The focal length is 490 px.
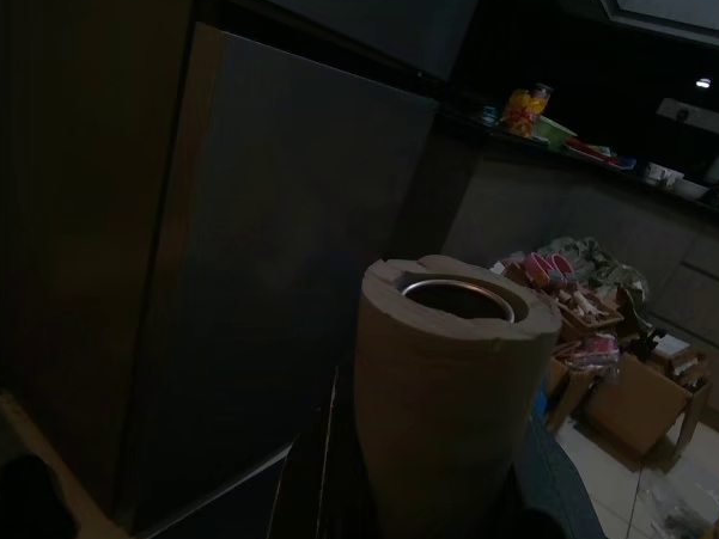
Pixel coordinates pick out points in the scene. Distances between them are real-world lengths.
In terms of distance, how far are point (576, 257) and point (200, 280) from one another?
153.8cm

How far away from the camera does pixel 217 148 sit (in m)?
0.535

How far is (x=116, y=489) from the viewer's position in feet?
2.610

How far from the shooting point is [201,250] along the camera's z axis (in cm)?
59.2

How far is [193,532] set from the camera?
2.847 feet

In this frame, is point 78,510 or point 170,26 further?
point 78,510

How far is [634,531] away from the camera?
3.923 ft

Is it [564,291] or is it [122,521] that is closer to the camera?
[122,521]

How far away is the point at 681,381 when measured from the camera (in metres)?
1.496

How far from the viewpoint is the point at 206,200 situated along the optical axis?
559 millimetres

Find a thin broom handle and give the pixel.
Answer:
(446, 426)

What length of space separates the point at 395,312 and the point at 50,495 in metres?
1.014

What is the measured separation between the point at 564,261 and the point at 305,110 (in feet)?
3.643

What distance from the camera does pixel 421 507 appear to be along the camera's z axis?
0.210 ft

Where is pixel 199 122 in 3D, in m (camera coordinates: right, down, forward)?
(-0.170, -0.157, 0.517)

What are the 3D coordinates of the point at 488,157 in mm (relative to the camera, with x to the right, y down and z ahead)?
(294, -255, 1092)

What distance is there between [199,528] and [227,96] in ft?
2.483

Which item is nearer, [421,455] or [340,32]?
[421,455]
